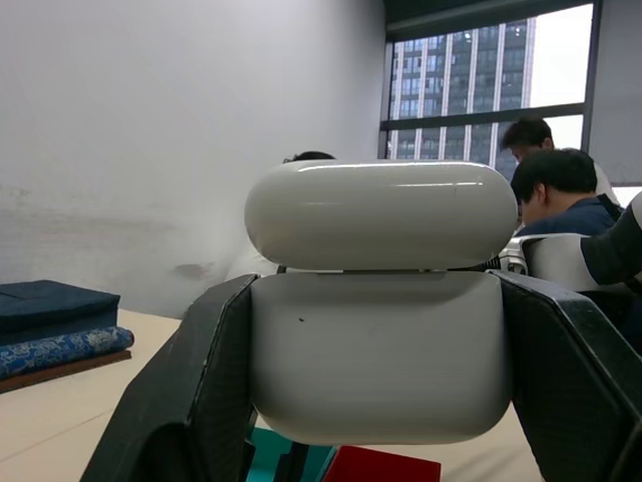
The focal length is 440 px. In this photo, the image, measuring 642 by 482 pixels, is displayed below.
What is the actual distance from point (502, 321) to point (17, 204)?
0.957 meters

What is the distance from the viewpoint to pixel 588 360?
0.062 m

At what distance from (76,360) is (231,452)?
0.607 metres

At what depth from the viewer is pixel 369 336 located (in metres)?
0.085

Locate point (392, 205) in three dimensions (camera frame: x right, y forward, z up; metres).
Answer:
(0.013, 0.080, 0.006)

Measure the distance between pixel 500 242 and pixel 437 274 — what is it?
0.045ft

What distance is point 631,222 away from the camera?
0.936 ft

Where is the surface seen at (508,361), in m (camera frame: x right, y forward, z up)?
(0.035, 0.081, -0.023)

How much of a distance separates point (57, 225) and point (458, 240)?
3.228ft

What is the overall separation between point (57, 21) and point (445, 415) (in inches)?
41.93

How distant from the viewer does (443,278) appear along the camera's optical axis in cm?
8.8

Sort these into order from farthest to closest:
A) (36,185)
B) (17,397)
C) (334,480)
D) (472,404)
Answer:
(36,185) → (17,397) → (334,480) → (472,404)

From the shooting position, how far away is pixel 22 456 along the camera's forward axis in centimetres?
35.0

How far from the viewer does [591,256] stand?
0.295 meters

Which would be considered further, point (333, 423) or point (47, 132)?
point (47, 132)

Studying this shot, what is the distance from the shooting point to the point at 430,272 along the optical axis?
0.291ft

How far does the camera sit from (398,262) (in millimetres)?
85

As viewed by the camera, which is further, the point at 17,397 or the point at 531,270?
the point at 17,397

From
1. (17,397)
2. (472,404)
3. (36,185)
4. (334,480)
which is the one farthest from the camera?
(36,185)

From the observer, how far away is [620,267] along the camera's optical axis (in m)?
0.285

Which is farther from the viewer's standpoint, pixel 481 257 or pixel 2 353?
pixel 2 353

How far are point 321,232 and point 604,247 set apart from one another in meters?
0.285

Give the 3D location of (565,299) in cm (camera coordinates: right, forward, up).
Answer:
(4.1, 7.2, -1.0)
